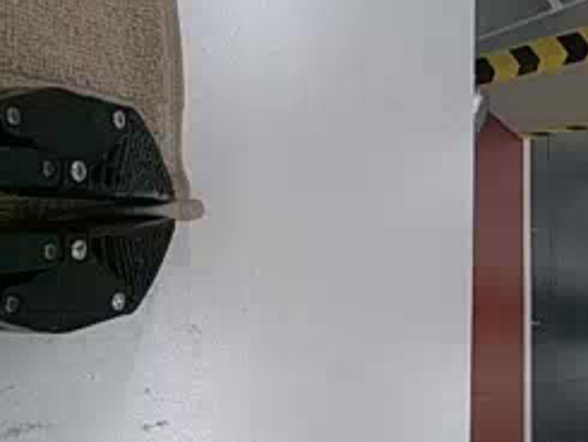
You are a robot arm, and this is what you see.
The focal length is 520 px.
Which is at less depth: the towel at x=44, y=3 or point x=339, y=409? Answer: towel at x=44, y=3
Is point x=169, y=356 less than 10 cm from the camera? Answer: no
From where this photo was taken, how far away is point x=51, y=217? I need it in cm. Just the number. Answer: 19.9
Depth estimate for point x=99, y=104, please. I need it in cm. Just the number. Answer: 17.7
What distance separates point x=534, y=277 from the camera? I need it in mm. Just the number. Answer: 2811
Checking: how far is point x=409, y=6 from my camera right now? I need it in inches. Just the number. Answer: 14.0
